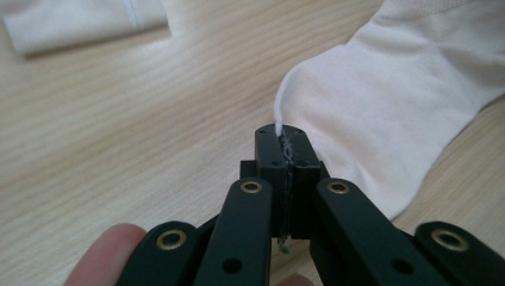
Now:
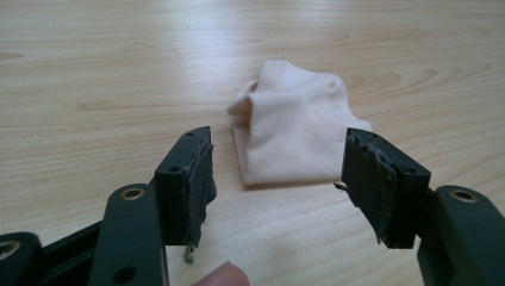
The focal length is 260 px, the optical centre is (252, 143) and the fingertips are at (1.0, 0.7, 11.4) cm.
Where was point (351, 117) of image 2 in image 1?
out of view
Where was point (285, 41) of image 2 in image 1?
out of view
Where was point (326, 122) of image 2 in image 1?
out of view
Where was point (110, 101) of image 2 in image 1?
out of view
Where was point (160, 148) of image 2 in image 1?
out of view
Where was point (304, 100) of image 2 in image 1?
out of view
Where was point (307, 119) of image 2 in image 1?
out of view
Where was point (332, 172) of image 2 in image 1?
[115, 24]
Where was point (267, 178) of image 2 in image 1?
[38, 42]
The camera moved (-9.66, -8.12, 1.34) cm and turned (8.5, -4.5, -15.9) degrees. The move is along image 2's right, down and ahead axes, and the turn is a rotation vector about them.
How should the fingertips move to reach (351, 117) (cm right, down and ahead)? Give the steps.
In image 1: out of view, so can't triangulate
Depth by eye ≈ 17.3 cm
Right of the camera = (x − centre x) × depth / focal length = (351 − 252) × 17.3 / 260 = 6.6 cm
Down from the camera = (y − centre y) × depth / focal length = (117 − 143) × 17.3 / 260 = -1.7 cm
Offset = (right, down, depth) − fingertips = (6.6, -1.7, 17.3) − (1.0, 0.7, 11.4) = (5.6, -2.4, 5.9) cm
Between the fingers? no
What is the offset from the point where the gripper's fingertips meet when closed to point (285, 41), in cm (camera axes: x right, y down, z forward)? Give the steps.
In image 1: out of view, so can't triangulate
Depth by eye ≈ 23.6 cm
Right of the camera = (x − centre x) × depth / focal length = (285 − 252) × 23.6 / 260 = 3.0 cm
Down from the camera = (y − centre y) × depth / focal length = (41 − 143) × 23.6 / 260 = -9.3 cm
Offset = (right, down, depth) − fingertips = (3.0, -9.3, 23.6) − (1.0, 0.7, 11.4) = (2.0, -10.0, 12.2) cm
Between the fingers? no
